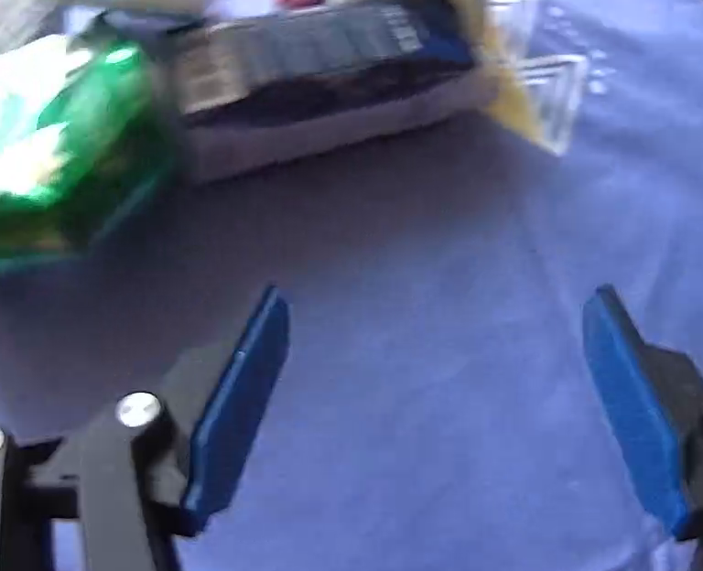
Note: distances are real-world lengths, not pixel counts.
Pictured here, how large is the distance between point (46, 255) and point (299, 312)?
8.9 cm

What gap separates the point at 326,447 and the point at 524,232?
120mm

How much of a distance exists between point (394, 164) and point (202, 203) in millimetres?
80

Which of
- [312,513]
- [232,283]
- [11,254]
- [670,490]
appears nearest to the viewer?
[670,490]

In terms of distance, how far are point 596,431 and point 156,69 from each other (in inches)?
8.07

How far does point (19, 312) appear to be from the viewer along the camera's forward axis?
180 mm

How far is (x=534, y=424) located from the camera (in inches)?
7.82

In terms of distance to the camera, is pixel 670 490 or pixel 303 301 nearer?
pixel 670 490

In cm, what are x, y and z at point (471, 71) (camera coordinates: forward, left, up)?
(20.2, -4.6, 8.2)

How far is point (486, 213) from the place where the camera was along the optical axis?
8.98 inches

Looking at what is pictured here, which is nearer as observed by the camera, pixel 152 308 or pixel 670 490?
pixel 670 490

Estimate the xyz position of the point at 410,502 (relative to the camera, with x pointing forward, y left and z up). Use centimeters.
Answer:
(18.2, -1.8, -7.5)

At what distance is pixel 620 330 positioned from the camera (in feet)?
0.32

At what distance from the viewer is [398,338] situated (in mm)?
203

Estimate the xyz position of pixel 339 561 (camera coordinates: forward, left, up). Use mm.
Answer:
(172, 7, -92)

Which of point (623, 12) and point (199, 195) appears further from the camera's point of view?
point (623, 12)

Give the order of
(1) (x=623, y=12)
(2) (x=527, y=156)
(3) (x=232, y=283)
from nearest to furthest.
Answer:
1. (3) (x=232, y=283)
2. (2) (x=527, y=156)
3. (1) (x=623, y=12)

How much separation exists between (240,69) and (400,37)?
0.06 meters

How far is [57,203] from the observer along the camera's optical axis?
14.6cm

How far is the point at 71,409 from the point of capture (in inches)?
6.80

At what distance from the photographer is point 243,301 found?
19.8 cm

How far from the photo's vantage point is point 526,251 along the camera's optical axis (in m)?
0.23

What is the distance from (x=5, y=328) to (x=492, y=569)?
188 mm
